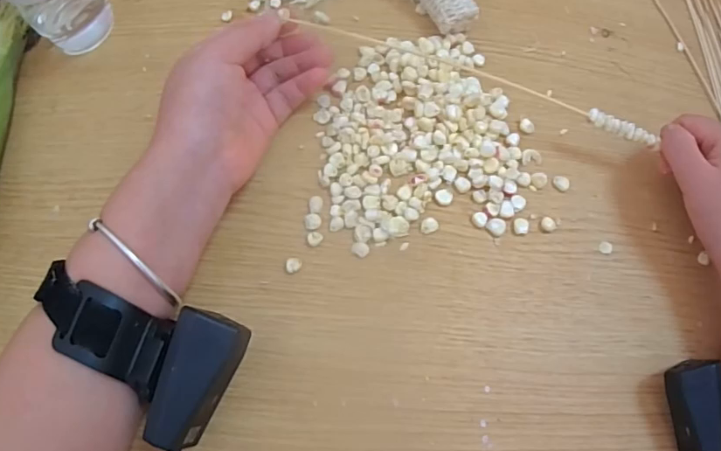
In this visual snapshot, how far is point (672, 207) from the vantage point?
0.322m

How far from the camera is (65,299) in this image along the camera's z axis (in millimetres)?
224

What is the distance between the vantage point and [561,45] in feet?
1.182

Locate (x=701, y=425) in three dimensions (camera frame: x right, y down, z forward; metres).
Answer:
(0.190, 0.107, 0.241)

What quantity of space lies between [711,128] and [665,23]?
158mm

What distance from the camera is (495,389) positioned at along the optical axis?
27.9 centimetres

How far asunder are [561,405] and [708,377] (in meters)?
0.089

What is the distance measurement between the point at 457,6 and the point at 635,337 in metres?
0.239

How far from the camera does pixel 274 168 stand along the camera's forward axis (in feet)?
1.040

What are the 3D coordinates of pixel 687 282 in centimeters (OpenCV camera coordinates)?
(21.5, 3.3, 30.6)

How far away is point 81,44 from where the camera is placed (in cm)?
33.8

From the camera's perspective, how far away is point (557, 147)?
0.329 metres

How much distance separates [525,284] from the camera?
0.300 meters

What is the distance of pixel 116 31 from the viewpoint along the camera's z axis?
13.82 inches

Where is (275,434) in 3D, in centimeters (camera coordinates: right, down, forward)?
(-4.6, 11.0, 26.9)
